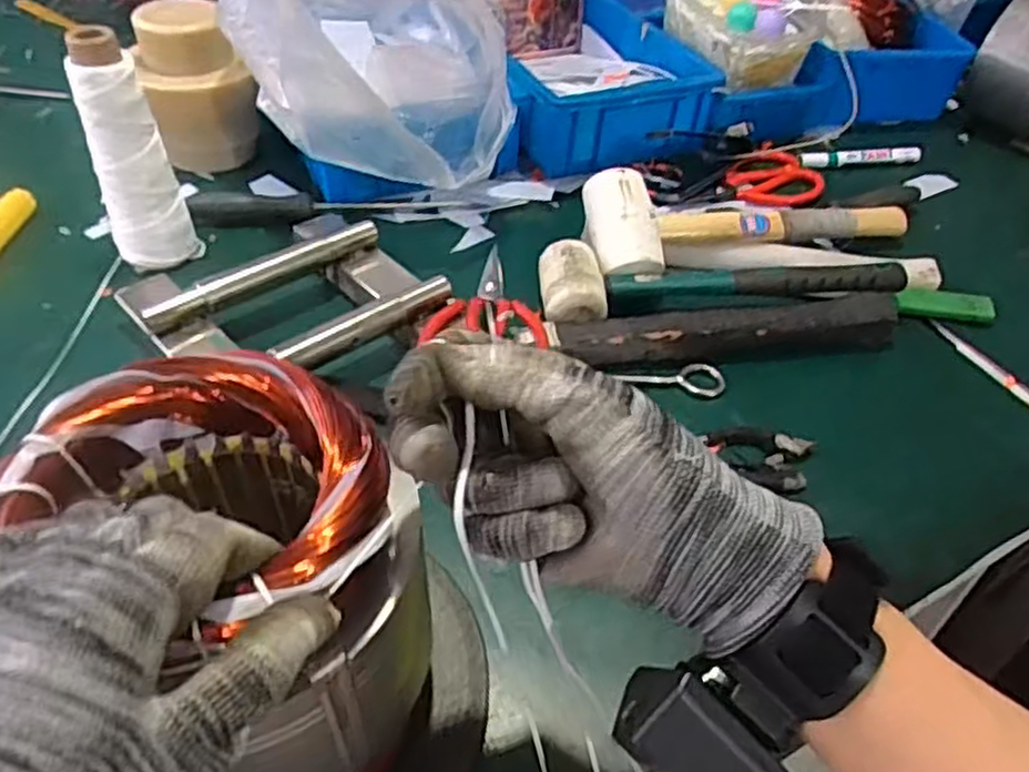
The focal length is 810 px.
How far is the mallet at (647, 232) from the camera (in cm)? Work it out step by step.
Opposite edges: (586, 221), (906, 221)
Actual size across the line of sight ≈ 26.9 cm
Size in pixels = 906 - 586 = 320 px
Depth = focal length × actual size / size in pixels = 810 × 26.9 / 320 = 68.1 cm
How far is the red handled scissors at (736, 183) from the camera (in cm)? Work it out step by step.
Opposite edges: (666, 194), (824, 191)
Actual size across the line of sight ≈ 15.3 cm
Size in pixels = √((824 - 666)² + (194 - 191)²) = 158 px
Depth = focal length × actual size / size in pixels = 810 × 15.3 / 158 = 78.4 cm
